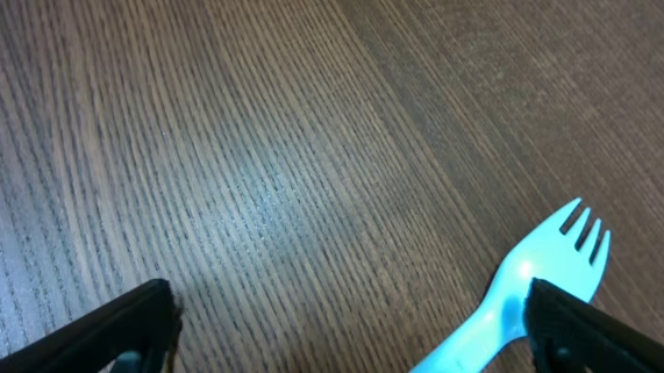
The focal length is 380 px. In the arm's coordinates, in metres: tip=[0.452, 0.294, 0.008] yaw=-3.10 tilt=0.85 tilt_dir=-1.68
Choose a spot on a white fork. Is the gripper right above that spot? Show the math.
White fork: at (545, 258)
Spot straight below the gripper: (338, 301)
Error right in the image ~ 0.069 m
Error up in the image ~ 0.013 m
Image right, in the arm's axes = (cos(yaw), sin(yaw)) = (cos(-3.10), sin(-3.10)) = (-0.999, -0.042)
Image up, in the arm's axes = (-sin(yaw), cos(yaw)) = (0.042, -0.999)
Move = error right * image right + error up * image up = 0.069 * (-0.999, -0.042) + 0.013 * (0.042, -0.999) = (-0.068, -0.016) m
Target = tip + move = (0.452, 0.294) + (-0.068, -0.016) = (0.384, 0.278) m
Distance to move = sqrt((-0.068)**2 + (-0.016)**2) = 0.070 m
Lined up (within 0.02 m)? 0.070 >= 0.02, so no
